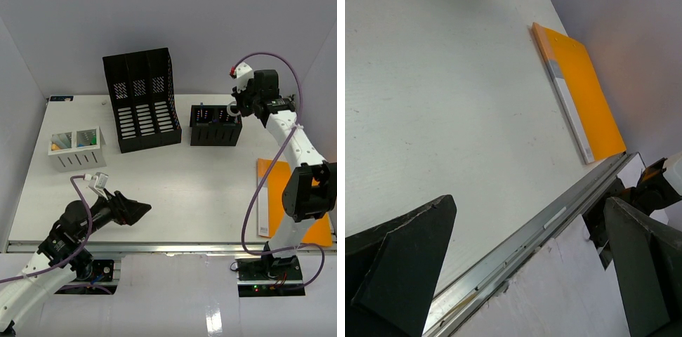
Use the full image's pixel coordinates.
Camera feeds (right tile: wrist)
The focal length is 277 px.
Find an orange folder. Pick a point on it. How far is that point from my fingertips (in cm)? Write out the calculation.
Where the fingertips would meet: at (528, 202), depth ≈ 14.9 cm
Orange folder: at (582, 84), depth ≈ 66.3 cm
Ahead = object depth - fingertip depth = 66.3 - 14.9 = 51.4 cm
Right of the fingertips ≈ 11.2 cm
Down from the fingertips ≈ -22.5 cm
Distance = √(ahead² + right² + down²) = √(51.4² + 11.2² + (-22.5)²) = 57.2 cm
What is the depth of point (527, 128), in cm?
46.6
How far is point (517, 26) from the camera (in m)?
0.545
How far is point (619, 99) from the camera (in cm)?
77.5
